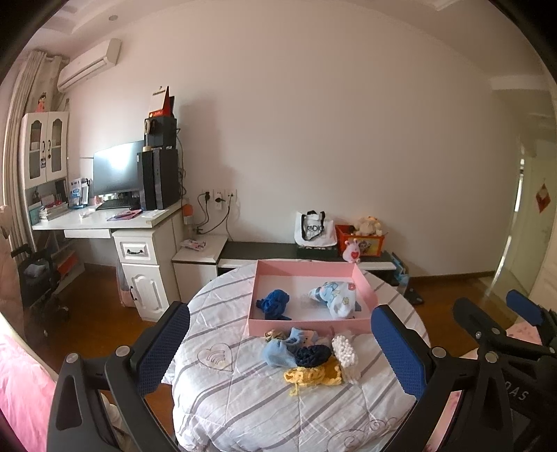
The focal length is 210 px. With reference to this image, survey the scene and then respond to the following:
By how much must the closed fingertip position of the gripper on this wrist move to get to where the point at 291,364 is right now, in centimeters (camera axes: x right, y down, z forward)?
(2.2, 17.0, 19.2)

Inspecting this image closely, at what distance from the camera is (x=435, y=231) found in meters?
1.71

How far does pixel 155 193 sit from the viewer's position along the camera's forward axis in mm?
1165

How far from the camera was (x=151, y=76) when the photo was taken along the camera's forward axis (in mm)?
1107

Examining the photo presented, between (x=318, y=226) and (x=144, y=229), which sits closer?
(x=144, y=229)

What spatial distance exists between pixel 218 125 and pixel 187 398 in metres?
1.54

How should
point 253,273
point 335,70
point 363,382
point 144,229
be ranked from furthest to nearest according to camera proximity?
1. point 335,70
2. point 144,229
3. point 253,273
4. point 363,382

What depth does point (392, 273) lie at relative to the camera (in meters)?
1.45

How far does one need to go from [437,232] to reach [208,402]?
7.372 feet

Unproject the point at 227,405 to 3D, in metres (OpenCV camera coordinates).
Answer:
(-0.079, 0.254, 0.259)

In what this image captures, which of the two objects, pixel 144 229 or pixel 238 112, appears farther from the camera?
pixel 238 112

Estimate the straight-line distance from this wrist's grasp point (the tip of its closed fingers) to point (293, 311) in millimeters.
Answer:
379

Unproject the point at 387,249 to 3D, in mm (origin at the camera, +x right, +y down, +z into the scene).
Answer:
(967, 62, 1755)

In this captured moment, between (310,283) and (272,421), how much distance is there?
401 mm

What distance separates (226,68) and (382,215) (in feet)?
5.50

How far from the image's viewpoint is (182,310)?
3.80 inches

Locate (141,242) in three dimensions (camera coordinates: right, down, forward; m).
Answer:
(-0.761, 0.000, 1.038)

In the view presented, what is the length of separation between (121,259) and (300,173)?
4.378 feet

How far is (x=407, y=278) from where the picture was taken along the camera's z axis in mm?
1467

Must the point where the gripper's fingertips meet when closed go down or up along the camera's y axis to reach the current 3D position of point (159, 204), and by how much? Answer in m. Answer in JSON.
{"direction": "up", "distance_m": 0.271}

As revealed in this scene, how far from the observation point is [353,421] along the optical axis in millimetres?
228

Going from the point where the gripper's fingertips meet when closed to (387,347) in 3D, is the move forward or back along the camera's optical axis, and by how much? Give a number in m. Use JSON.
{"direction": "back", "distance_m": 0.046}

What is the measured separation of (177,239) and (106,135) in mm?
1194

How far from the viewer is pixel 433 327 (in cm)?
133.5

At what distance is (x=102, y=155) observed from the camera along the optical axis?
3.925 feet

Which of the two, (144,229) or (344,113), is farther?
(344,113)

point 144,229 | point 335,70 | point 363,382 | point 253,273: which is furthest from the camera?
point 335,70
